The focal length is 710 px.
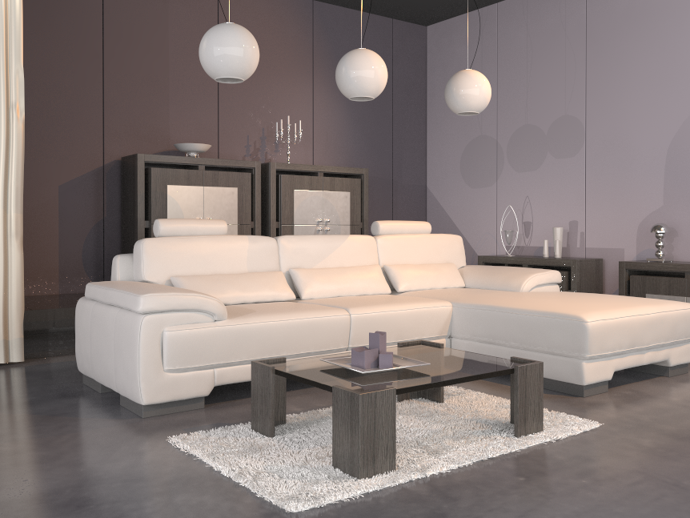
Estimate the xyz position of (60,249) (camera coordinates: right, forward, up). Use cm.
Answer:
(-218, 545, 8)

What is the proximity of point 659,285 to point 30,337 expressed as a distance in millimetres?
4283

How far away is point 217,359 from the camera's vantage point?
3169mm

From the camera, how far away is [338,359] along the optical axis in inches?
110

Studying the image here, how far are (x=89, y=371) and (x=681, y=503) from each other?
2.67m

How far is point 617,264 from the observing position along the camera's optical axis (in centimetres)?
586

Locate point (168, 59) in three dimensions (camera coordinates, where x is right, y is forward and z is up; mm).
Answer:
(-1479, 5904, 1671)

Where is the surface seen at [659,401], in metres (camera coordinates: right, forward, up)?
(1.46, 3.30, -0.66)

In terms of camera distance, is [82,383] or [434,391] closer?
[434,391]

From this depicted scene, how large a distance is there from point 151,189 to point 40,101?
41.2 inches

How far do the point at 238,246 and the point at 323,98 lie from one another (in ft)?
10.7

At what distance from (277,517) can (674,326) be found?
2632 mm

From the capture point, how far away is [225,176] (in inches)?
229

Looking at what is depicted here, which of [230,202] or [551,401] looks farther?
[230,202]

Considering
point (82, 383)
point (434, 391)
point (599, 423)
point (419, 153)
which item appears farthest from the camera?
point (419, 153)

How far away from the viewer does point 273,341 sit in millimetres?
3326

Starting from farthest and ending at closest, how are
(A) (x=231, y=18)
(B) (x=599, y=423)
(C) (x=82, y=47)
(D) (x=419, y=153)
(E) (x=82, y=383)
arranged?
(D) (x=419, y=153)
(A) (x=231, y=18)
(C) (x=82, y=47)
(E) (x=82, y=383)
(B) (x=599, y=423)

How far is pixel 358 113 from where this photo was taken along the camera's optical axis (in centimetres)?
710

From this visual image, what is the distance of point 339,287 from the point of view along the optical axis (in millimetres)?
4177

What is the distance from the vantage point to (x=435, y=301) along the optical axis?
3984 millimetres

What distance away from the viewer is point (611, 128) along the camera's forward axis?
5853 mm

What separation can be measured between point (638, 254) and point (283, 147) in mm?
3233
